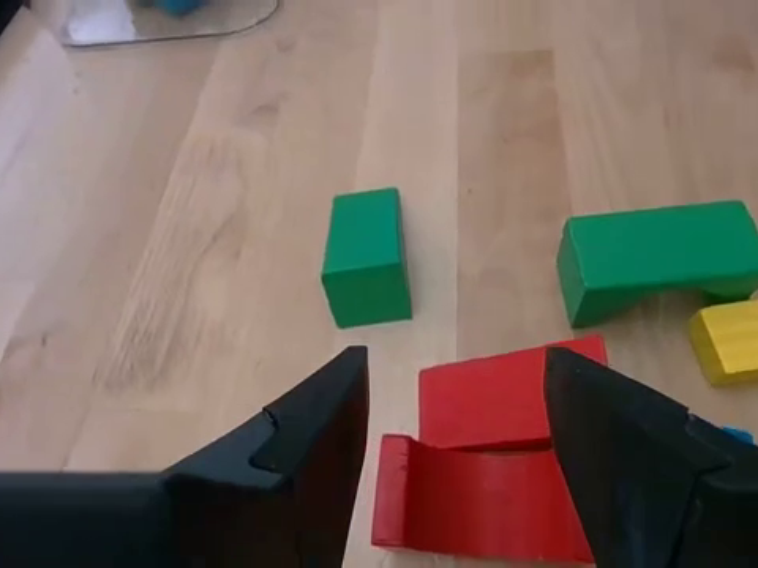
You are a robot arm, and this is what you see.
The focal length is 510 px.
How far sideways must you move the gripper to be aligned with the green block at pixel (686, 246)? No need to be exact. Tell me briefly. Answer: That's 8 centimetres to the right.
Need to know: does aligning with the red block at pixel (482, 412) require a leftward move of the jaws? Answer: No
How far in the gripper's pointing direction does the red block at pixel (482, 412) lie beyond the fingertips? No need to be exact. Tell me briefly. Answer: The red block at pixel (482, 412): 5 centimetres.
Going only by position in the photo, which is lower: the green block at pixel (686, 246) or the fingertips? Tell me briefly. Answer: In the photo, the fingertips appear lower than the green block at pixel (686, 246).
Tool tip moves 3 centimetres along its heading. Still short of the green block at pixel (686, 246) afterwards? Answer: Yes
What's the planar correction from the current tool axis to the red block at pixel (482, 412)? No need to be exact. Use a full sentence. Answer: Move the gripper 1 centimetre to the right and 4 centimetres down.
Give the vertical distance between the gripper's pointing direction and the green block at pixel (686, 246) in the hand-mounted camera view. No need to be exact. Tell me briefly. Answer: Go 1 centimetre up.
